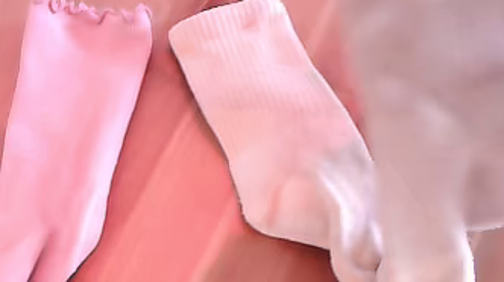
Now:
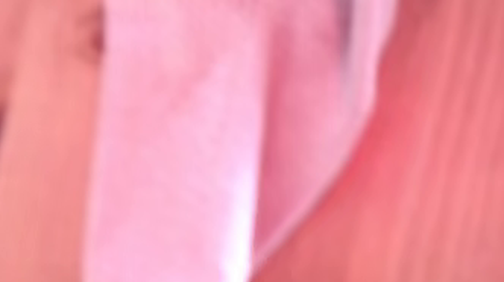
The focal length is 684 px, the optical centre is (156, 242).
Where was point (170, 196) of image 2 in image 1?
[0, 265]
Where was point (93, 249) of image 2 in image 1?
out of view
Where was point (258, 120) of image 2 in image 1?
[43, 245]
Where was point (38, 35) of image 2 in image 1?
out of view
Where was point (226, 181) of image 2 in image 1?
[23, 264]
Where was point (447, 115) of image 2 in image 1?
[116, 261]
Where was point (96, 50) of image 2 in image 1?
out of view
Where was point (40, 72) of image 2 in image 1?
out of view
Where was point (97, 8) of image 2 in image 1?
out of view
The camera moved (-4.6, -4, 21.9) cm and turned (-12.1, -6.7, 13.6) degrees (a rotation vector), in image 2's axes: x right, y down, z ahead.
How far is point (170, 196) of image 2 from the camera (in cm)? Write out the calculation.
Same point in image 1: (0, 265)
Lens distortion: small
Corrected for the turn = (0, 265) rotated by (12.1, 6.7, -13.6) degrees = (73, 148)
Shift in x = 73 - 170 = -97 px
Pixels from centre = 73 - 156 = -83 px
Depth = (focal length · move right - pixels from centre · move ahead) / shift = (684 · (-4.6) - (-83) · 21.9) / (-97) = (-3146.4 - (-1817.7)) / (-97) = -1328.7 / (-97) = 13.7 cm
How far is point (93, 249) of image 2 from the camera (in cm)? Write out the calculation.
Same point in image 1: out of view, so can't triangulate
Depth ≈ 14.8 cm
